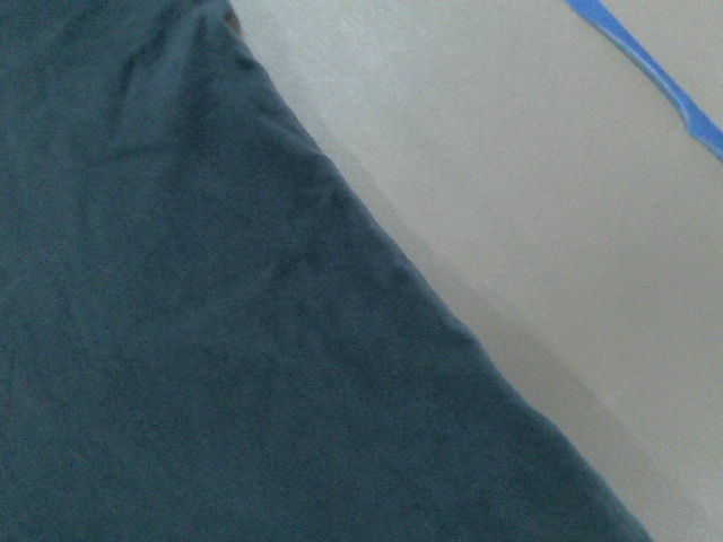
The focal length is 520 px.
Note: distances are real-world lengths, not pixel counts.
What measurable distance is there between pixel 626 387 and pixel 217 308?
0.528 ft

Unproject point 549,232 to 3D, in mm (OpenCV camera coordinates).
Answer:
(73, -15, 203)

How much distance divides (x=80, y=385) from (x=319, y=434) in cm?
10.2

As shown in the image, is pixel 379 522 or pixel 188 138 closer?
pixel 379 522

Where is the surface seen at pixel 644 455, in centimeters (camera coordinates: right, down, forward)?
(10.3, 6.8, 19.1)

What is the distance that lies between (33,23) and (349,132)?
6.43 inches

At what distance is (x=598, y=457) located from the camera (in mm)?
193

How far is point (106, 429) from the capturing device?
0.696 feet

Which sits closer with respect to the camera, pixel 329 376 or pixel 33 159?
pixel 329 376

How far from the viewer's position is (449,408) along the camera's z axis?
192mm

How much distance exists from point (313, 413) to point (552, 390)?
0.301 ft

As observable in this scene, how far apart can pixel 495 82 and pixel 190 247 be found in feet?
0.467

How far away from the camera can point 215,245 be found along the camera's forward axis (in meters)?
0.217

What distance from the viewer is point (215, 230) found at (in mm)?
217

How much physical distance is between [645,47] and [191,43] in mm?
188

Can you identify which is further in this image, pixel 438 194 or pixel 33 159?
pixel 33 159

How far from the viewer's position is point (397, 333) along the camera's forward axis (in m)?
0.199

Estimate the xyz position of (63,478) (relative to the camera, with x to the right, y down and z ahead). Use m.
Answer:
(-0.122, 0.085, 0.212)

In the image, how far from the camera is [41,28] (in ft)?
0.801

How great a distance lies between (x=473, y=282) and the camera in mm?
206

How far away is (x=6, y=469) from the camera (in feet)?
0.709
